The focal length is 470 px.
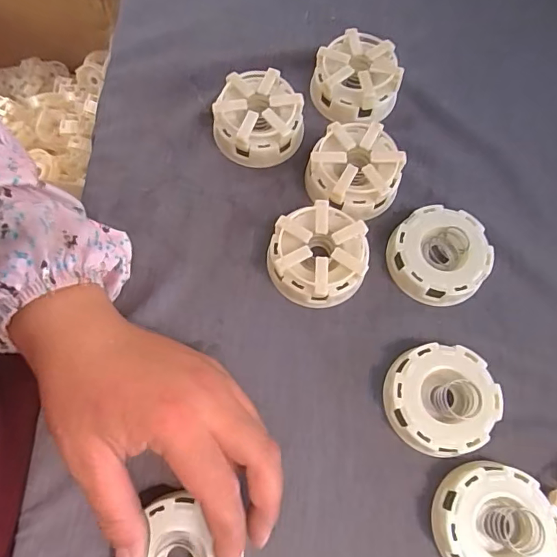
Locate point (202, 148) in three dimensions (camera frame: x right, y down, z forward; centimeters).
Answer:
(-5.7, -9.8, 35.8)

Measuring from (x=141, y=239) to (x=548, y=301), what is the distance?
0.929 ft

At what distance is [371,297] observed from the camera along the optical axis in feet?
1.055

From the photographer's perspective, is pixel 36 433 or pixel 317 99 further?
pixel 317 99

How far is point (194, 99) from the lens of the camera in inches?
14.68

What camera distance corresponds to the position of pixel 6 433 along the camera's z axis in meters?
0.267

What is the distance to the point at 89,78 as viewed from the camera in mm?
1003

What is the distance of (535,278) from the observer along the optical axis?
328 mm

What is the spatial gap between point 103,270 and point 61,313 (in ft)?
0.179

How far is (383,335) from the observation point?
0.313 meters

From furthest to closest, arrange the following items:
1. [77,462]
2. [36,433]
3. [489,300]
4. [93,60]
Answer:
[93,60] → [489,300] → [36,433] → [77,462]

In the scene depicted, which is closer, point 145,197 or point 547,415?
point 547,415

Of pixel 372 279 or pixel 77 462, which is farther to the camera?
pixel 372 279

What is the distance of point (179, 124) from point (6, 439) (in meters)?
0.242

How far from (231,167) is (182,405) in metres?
0.190

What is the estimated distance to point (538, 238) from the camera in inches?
13.37

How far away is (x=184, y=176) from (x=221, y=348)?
5.16 inches

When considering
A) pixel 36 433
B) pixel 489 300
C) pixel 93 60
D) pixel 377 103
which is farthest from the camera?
pixel 93 60

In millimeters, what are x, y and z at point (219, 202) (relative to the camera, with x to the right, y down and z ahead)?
(-42, -54, 342)

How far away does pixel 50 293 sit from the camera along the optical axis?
252 mm

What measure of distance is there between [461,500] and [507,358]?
0.094 meters

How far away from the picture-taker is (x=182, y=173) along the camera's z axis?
0.350 meters

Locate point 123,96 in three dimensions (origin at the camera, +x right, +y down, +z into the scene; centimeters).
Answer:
(-12.0, -14.2, 36.9)
